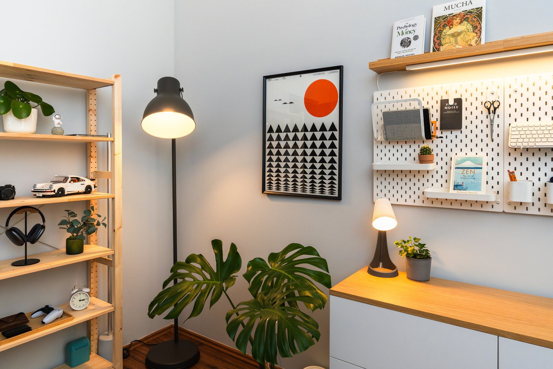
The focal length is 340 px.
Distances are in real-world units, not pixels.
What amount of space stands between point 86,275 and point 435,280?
209cm

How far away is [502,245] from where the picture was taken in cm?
151

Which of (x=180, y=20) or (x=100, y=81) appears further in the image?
(x=180, y=20)

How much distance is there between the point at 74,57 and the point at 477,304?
8.31ft

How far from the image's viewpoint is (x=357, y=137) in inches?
73.7

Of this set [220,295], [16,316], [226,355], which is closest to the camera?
[220,295]

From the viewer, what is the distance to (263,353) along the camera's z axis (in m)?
1.26

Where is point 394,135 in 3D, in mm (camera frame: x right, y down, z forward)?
(579, -241, 1679)

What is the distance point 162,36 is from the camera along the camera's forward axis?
105 inches

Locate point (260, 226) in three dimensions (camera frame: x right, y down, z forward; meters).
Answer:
(-0.11, 0.28, 2.29)

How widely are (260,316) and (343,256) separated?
2.53 ft

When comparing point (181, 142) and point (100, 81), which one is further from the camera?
point (181, 142)

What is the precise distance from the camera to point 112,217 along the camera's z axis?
6.75 feet

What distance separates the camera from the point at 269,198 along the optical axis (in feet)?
7.36

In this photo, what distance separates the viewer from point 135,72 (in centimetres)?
249

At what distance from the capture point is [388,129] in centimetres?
169

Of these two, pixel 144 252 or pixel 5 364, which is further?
pixel 144 252

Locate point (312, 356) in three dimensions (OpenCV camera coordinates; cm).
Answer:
(21, 102, 202)

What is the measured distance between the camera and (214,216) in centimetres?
253

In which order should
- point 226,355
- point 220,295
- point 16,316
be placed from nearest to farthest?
1. point 220,295
2. point 16,316
3. point 226,355

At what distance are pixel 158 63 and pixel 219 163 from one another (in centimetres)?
94

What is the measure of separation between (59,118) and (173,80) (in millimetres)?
661

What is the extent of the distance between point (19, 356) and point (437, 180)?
8.09ft
